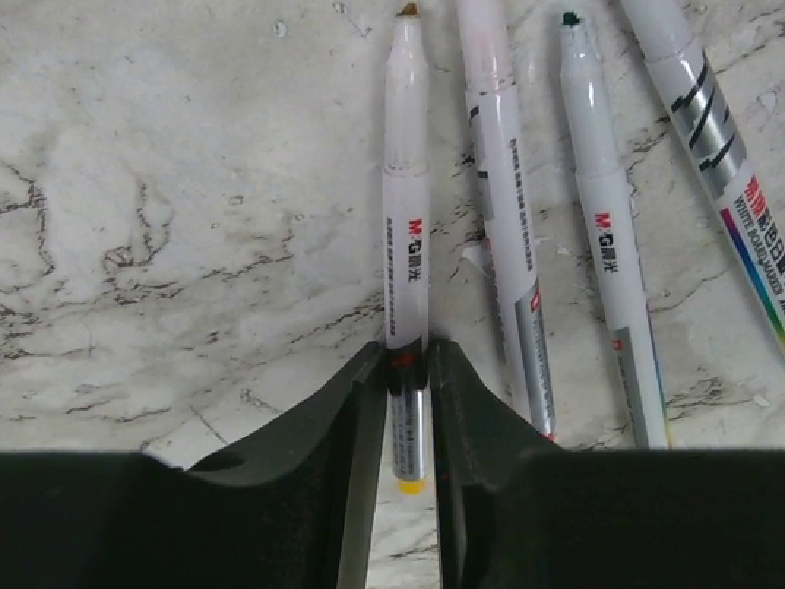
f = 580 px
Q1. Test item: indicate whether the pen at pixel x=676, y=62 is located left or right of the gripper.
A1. right

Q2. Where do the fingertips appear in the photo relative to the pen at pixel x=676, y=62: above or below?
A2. below

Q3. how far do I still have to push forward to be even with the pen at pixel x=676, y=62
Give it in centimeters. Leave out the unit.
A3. 1.5

